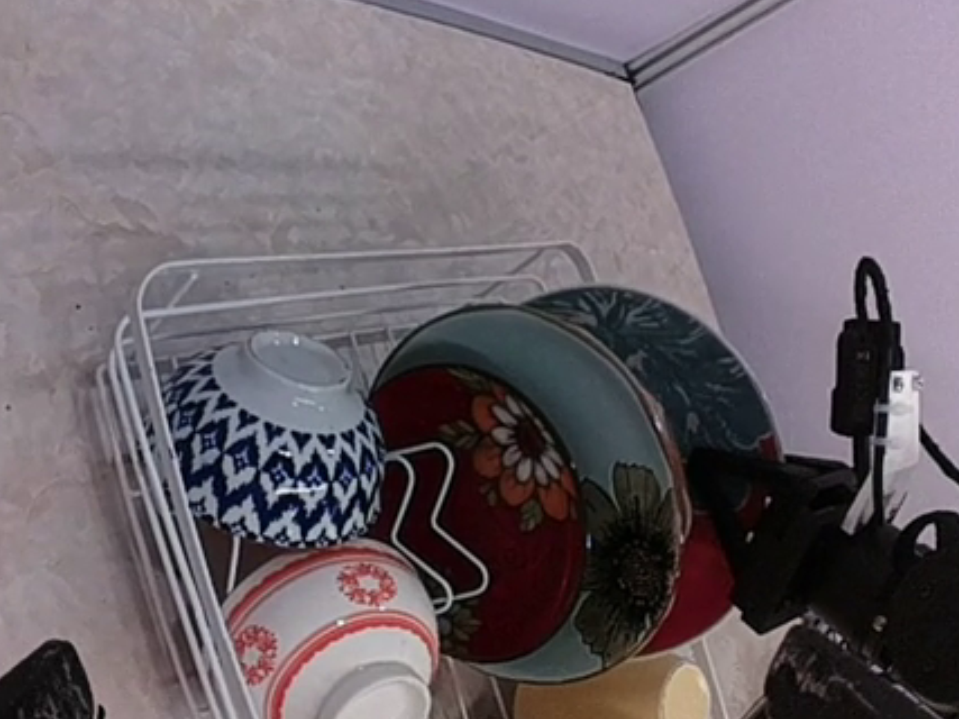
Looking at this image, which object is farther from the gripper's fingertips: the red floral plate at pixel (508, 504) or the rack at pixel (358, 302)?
The rack

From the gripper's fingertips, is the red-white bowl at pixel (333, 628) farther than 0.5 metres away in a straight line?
No

